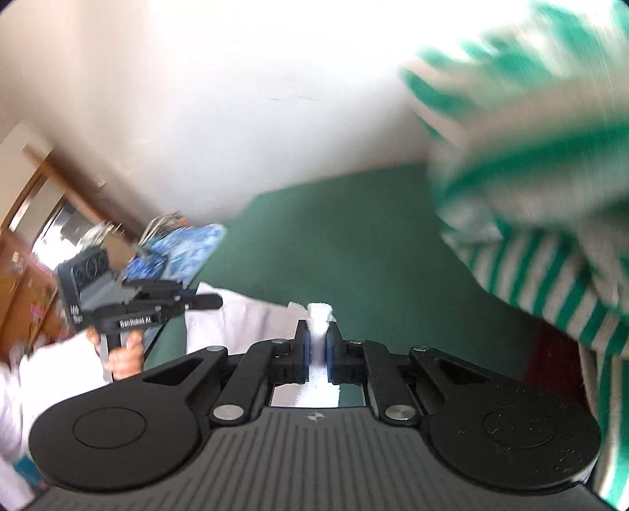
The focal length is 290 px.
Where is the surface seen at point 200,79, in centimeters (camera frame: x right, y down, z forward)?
(-19.9, -30.3, 40.7)

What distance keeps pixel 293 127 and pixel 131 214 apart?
160.0 centimetres

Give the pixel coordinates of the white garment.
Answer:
(244, 322)

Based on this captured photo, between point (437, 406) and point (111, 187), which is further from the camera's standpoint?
point (111, 187)

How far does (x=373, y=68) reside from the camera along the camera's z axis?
270mm

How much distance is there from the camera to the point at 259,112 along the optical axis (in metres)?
0.423

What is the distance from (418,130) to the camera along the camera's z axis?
309 mm

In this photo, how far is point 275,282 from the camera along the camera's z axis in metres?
0.324

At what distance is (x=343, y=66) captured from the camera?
285 millimetres

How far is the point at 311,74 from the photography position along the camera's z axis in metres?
0.315

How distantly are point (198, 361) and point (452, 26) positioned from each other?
305 millimetres

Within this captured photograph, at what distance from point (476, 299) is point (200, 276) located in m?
0.448

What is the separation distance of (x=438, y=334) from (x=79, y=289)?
0.992 ft

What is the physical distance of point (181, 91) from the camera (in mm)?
453

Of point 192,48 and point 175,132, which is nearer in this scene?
point 192,48

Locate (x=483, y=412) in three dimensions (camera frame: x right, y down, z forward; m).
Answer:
(0.037, 0.034, 0.050)

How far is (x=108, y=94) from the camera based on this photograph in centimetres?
54.1

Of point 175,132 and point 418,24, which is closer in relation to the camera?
point 418,24
